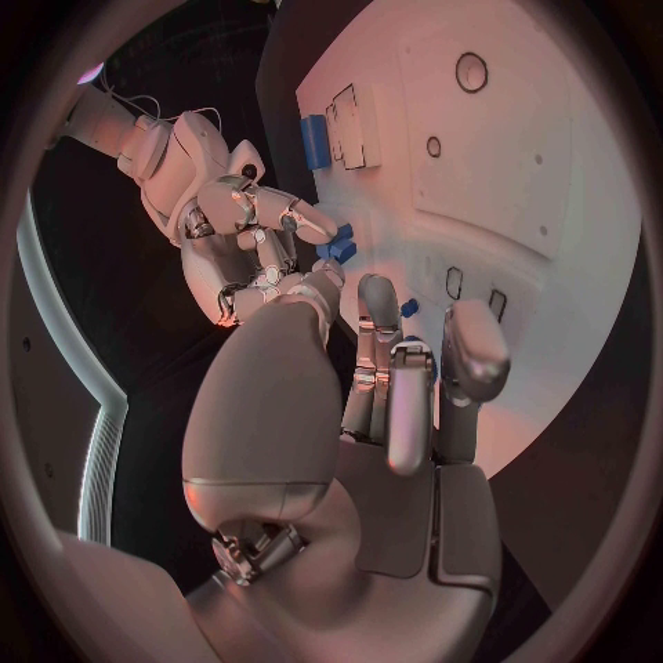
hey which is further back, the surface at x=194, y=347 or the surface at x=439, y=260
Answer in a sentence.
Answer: The surface at x=194, y=347 is more distant.
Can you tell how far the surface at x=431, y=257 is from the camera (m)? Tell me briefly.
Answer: 0.139 metres.
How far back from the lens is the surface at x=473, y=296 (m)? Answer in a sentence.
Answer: The surface at x=473, y=296 sits about 0.114 metres away.
